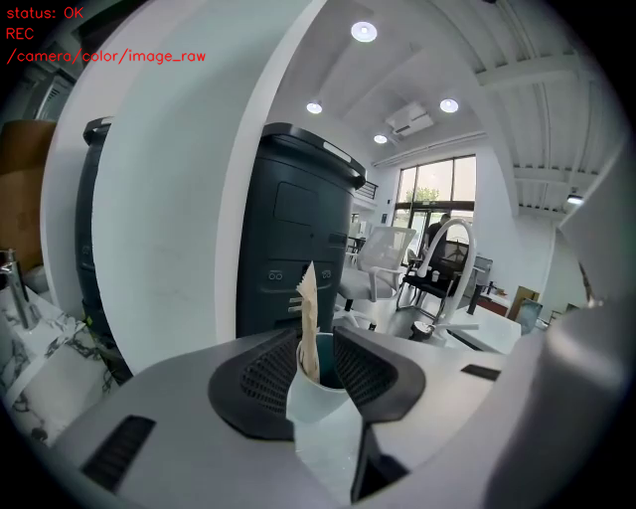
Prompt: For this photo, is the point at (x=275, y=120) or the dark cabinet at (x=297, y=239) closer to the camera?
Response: the dark cabinet at (x=297, y=239)

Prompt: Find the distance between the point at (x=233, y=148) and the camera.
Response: 134 millimetres

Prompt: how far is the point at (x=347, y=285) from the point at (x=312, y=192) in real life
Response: 592 millimetres

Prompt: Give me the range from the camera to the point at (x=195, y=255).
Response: 142 millimetres

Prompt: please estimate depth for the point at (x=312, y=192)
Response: 492 millimetres

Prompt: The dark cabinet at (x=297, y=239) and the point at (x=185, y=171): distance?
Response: 395 millimetres

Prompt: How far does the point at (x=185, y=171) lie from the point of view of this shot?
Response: 116 millimetres

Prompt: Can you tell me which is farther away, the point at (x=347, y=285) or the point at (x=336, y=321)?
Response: the point at (x=336, y=321)

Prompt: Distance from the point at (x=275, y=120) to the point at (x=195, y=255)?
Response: 6563 millimetres

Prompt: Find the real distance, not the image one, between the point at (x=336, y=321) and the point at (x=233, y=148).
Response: 1153 millimetres

